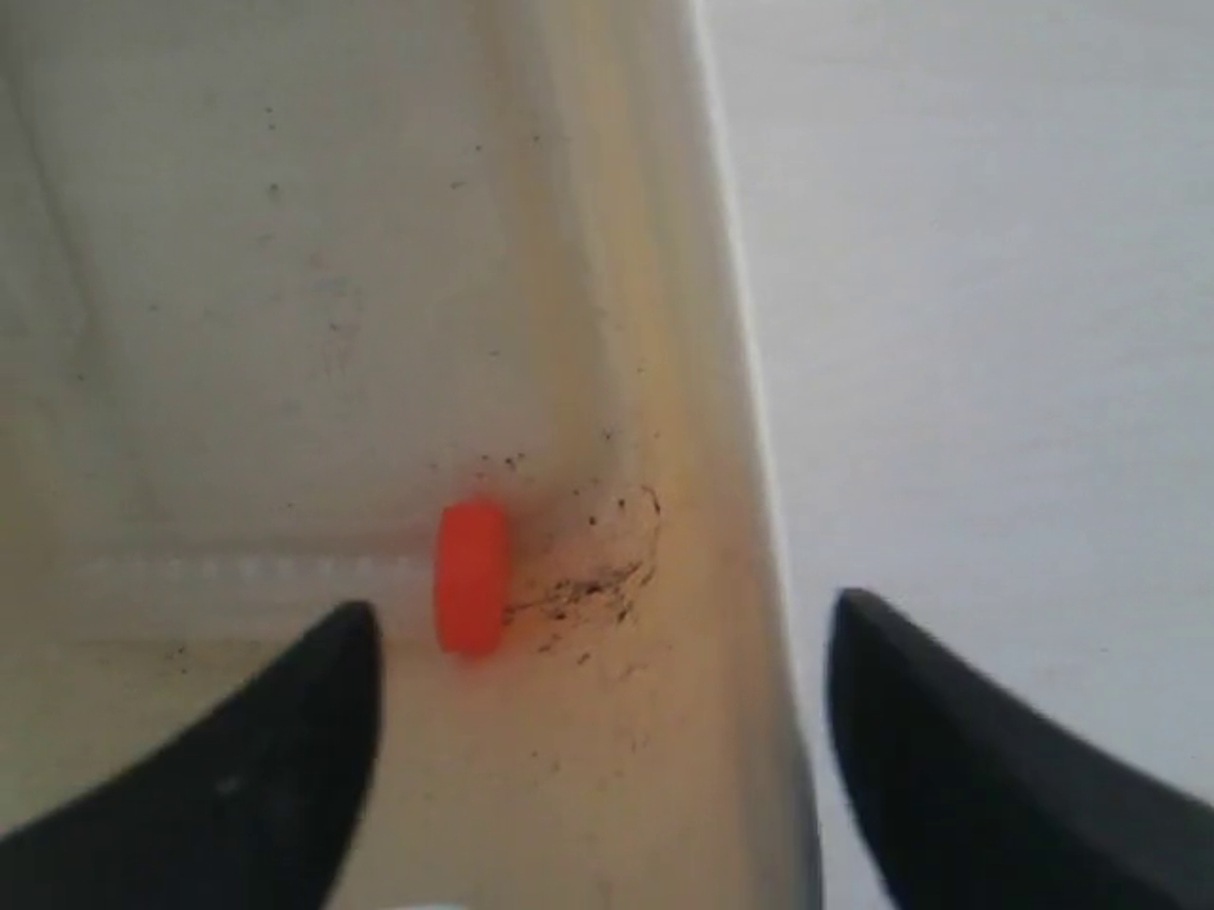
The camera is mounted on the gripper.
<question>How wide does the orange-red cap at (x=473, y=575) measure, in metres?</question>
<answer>Probably around 0.018 metres.</answer>
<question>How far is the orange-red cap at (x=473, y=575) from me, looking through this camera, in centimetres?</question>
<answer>22.2 centimetres, roughly.</answer>
